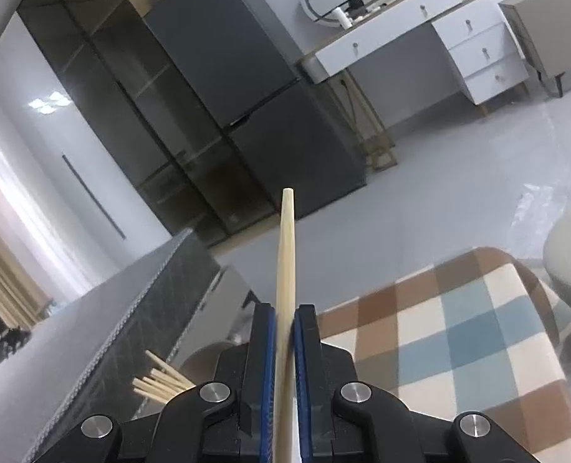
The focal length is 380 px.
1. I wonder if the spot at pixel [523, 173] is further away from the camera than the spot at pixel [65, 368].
Yes.
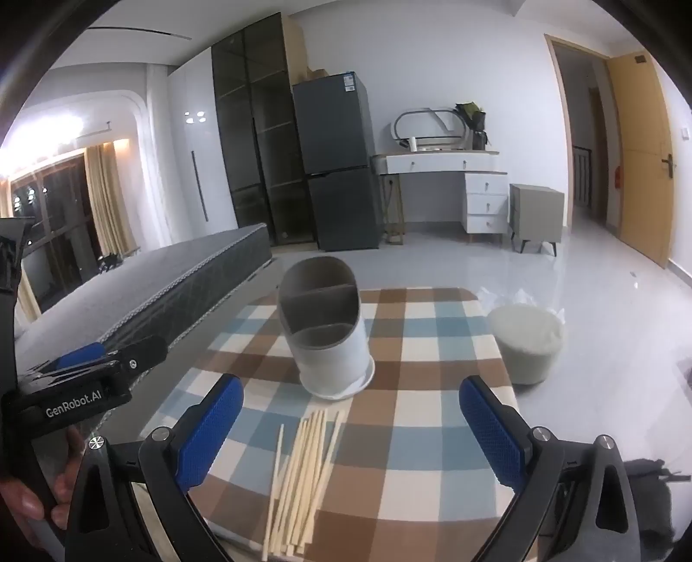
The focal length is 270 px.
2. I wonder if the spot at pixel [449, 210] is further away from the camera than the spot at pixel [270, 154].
Yes.
